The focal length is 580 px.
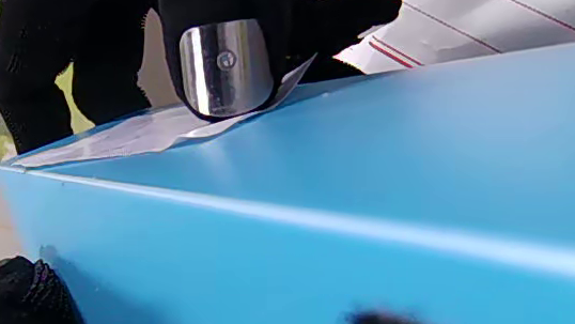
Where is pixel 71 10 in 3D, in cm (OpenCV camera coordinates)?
(-6.1, -4.4, 16.2)

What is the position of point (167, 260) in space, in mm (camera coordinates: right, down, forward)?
(-15, 12, 71)

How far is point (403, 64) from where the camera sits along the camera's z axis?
0.834 feet

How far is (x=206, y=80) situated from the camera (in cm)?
10.6

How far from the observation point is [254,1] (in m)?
0.105

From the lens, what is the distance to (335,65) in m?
0.196

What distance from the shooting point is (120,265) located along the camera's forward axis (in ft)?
0.263

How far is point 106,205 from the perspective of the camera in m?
0.079

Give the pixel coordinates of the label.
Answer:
(148, 134)

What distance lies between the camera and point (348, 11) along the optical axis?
19.3 centimetres

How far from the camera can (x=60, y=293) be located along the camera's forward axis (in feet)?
0.308
